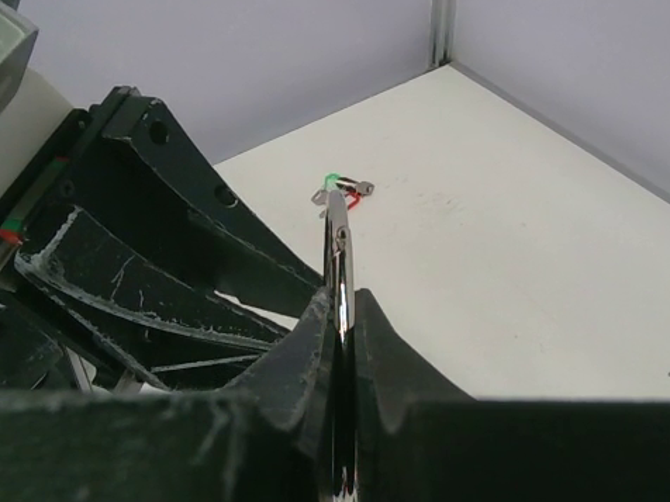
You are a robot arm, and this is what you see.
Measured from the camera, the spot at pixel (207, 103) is 80 centimetres away.
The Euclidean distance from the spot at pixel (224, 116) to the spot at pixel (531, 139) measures 46 centimetres.
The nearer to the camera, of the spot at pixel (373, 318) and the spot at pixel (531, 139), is the spot at pixel (373, 318).
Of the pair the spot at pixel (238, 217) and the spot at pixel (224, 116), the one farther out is the spot at pixel (224, 116).
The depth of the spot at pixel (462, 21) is 91 centimetres.
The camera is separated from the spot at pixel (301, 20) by 80 centimetres.
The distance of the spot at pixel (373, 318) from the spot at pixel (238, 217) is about 10 centimetres.
